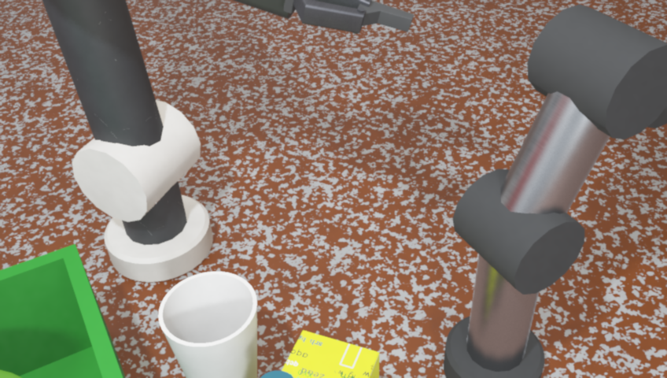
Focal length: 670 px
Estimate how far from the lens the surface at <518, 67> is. approximately 104.3 cm
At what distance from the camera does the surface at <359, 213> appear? approximately 78.9 cm
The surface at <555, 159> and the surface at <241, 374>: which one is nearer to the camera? the surface at <555, 159>
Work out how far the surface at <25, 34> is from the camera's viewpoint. approximately 119.9 cm
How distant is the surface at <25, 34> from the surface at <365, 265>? approximately 83.8 cm
